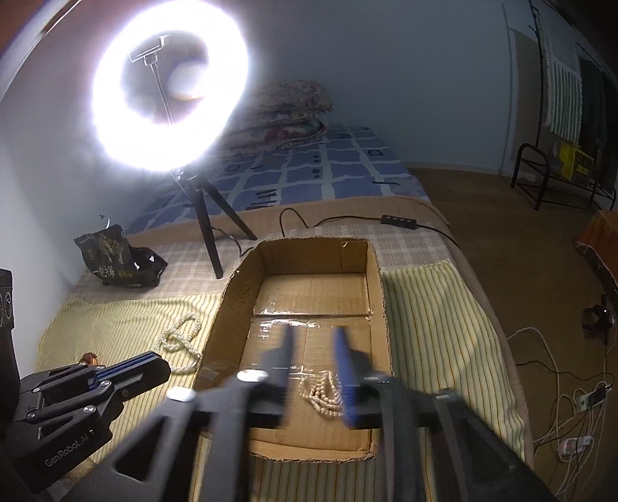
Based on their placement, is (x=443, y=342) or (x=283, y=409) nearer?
(x=283, y=409)

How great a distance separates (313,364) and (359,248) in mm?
163

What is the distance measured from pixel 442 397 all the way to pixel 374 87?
1611 millimetres

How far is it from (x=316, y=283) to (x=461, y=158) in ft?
5.701

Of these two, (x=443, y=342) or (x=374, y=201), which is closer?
(x=443, y=342)

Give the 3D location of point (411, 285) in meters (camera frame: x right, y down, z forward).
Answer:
(0.142, 0.024, 0.316)

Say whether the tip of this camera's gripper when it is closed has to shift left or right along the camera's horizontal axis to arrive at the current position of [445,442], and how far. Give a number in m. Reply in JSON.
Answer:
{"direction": "right", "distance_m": 0.038}

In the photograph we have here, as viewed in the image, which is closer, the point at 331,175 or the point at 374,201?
the point at 374,201

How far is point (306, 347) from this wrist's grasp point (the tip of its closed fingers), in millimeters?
152

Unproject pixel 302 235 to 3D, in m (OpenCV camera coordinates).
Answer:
(-0.015, -0.062, 0.445)

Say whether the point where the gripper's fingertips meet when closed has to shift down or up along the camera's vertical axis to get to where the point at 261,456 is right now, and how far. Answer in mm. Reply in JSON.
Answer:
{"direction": "down", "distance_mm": 106}

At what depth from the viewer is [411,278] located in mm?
324

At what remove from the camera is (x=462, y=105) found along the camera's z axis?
1091mm

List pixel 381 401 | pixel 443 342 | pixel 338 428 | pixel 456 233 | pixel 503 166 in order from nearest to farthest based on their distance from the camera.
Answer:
pixel 381 401, pixel 338 428, pixel 443 342, pixel 456 233, pixel 503 166

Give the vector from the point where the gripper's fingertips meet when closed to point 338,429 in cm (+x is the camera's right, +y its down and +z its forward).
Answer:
(2.6, 12.2, 6.4)

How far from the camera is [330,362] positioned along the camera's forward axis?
25.3 centimetres

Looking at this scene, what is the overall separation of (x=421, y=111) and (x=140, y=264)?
5.532 ft

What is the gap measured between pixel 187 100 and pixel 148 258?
299mm

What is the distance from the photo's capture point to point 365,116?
49.73 inches

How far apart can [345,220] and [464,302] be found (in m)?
0.278

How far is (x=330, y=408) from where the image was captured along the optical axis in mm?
210

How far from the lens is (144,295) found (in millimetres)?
385

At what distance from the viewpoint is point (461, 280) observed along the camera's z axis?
300 millimetres

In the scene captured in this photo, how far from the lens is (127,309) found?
35.8 centimetres

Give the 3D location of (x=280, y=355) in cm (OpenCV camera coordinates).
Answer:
(-1.3, 3.7, 9.7)

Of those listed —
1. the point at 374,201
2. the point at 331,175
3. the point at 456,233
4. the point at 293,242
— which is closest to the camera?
the point at 293,242

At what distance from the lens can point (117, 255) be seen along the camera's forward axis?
357 mm
